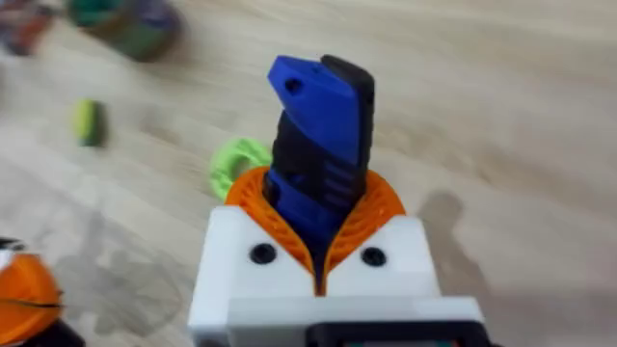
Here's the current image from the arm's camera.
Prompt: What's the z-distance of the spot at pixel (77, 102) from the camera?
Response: 65.5 cm

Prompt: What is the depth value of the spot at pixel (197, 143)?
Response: 53.5 cm

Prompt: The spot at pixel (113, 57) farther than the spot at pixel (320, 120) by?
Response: 50.9 cm

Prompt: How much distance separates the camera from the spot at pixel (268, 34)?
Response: 57.0 cm

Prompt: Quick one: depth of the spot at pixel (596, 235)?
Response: 34.3 cm

